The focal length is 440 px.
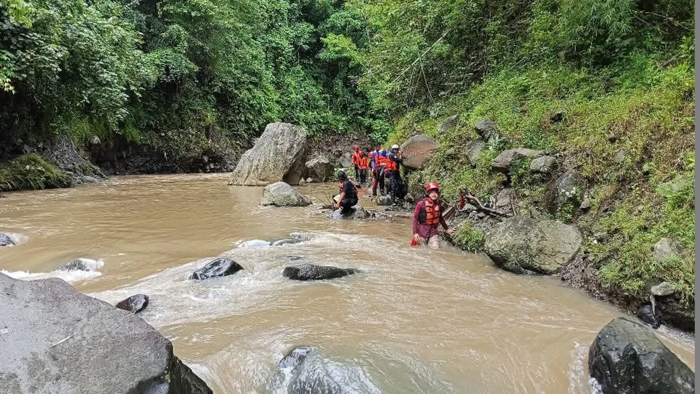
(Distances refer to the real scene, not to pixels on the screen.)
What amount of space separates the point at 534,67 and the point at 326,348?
10087mm

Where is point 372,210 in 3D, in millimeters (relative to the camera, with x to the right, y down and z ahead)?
(563, 350, 11188)

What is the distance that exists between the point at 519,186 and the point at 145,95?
19.7 metres

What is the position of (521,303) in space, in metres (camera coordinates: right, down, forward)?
(1.89, 1.16, 4.83)

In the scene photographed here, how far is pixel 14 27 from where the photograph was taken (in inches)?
477

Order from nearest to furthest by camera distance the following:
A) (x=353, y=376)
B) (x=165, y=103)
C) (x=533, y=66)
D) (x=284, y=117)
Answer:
(x=353, y=376)
(x=533, y=66)
(x=165, y=103)
(x=284, y=117)

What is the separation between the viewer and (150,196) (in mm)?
13266

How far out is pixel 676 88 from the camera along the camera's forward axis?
628 centimetres

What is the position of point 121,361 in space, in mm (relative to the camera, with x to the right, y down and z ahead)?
(-1190, 855, 2291)

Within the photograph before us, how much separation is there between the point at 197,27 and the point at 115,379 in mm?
23207

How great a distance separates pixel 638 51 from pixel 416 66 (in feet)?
23.7

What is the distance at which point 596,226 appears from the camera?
572 centimetres

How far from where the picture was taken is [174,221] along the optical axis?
30.9 feet

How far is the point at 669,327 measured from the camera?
13.4 ft

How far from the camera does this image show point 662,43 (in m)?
7.96

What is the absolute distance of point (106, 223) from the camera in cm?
902

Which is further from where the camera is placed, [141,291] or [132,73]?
[132,73]

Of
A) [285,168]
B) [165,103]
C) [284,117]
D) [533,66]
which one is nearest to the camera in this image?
[533,66]

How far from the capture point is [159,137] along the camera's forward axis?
72.6 feet

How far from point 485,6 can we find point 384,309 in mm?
11513

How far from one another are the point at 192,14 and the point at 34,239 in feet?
54.9

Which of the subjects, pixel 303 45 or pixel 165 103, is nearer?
pixel 165 103
